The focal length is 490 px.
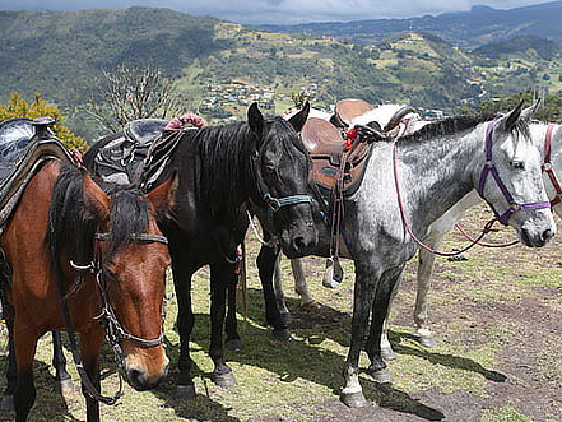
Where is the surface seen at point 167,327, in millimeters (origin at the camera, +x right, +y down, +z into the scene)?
(-1331, 1360, 5710)

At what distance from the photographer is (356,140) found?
4.51 m

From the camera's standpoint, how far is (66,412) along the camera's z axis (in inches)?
156

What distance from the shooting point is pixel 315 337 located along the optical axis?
18.6ft

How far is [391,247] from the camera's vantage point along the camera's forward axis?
13.7 feet

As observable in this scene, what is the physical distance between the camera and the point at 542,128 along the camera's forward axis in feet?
16.0

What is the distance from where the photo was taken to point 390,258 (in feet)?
13.8

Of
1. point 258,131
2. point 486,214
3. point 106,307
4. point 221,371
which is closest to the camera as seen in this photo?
point 106,307

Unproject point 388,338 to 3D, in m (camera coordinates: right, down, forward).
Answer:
(1.23, 1.47, 5.64)

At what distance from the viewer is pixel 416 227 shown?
429 centimetres

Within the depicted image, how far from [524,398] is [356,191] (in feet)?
8.03

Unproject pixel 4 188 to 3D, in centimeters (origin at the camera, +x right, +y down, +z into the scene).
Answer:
(-175, -14, 310)

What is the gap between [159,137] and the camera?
461 centimetres

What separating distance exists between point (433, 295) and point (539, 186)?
331cm

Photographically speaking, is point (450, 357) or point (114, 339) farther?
point (450, 357)

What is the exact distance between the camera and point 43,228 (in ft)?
9.53

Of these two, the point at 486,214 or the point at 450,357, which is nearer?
the point at 450,357

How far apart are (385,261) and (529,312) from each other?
3232mm

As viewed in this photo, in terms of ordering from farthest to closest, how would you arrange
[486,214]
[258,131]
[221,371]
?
1. [486,214]
2. [221,371]
3. [258,131]

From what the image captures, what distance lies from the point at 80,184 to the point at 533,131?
13.9ft

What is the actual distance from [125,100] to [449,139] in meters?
15.0

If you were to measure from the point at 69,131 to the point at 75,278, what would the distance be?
633 cm

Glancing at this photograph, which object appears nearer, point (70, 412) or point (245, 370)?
point (70, 412)
